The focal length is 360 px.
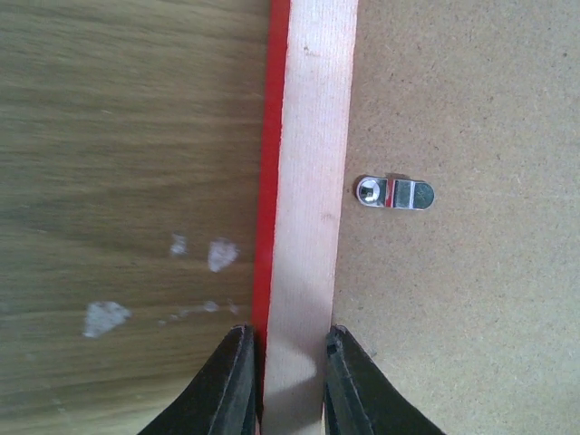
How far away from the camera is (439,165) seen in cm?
10.7

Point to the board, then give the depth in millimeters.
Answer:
(471, 298), 118 millimeters

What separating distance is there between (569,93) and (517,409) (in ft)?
0.377

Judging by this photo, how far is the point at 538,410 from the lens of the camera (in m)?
0.136

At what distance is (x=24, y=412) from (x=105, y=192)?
0.060 m

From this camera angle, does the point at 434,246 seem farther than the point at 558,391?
No

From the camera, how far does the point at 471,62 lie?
0.106 m

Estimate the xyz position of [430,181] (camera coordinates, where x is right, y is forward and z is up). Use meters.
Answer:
(0.043, 0.107, 0.012)

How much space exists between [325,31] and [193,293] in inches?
2.89

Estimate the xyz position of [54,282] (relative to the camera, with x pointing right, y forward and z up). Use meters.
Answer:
(-0.058, 0.087, -0.015)

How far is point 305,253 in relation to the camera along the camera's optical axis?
0.081 m

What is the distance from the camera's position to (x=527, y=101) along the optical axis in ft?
0.376

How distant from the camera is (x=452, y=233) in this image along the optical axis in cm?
11.2

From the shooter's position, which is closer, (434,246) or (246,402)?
(246,402)

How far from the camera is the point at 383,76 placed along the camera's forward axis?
0.322 feet

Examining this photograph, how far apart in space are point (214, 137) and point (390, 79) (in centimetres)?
5.1

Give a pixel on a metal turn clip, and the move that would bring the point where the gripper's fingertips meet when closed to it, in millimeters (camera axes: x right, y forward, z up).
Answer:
(395, 192), offset (29, 4, 42)

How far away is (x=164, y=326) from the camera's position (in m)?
0.096
